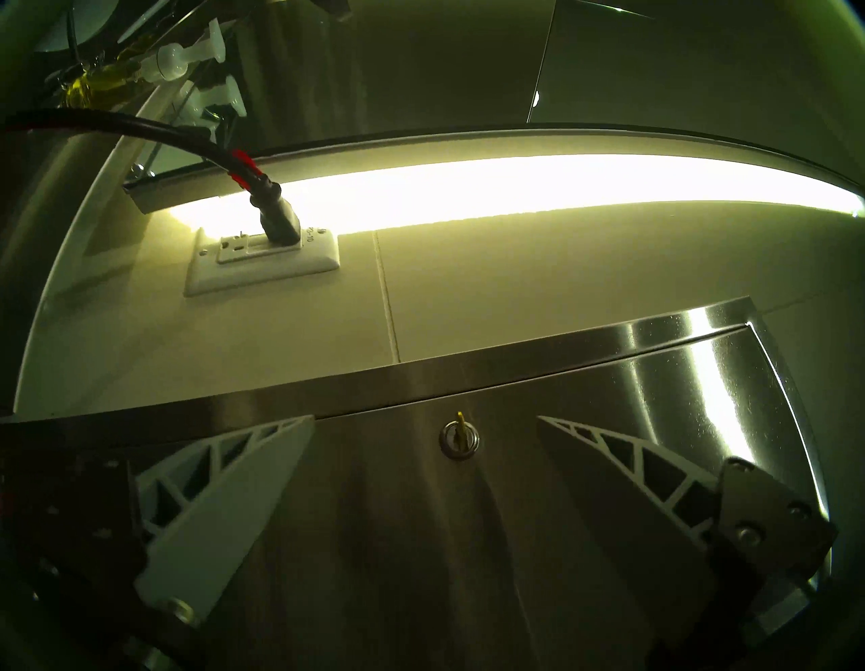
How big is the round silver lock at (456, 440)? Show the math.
Real size ~ 2.3 cm
Opposite edges: (443, 453), (473, 426)
Apparent size = sqrt((473 - 443)**2 + (453 - 426)**2) = 40 px
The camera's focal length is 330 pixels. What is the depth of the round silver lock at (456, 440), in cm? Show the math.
Distance = focal length * real size / apparent size = 330 * 2.3 / 40 = 19.0 cm
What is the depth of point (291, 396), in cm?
19.4
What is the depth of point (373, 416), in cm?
18.9
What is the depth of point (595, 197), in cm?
29.1
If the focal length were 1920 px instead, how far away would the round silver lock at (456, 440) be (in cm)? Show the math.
Distance = focal length * real size / apparent size = 1920 * 2.3 / 40 = 110.4 cm
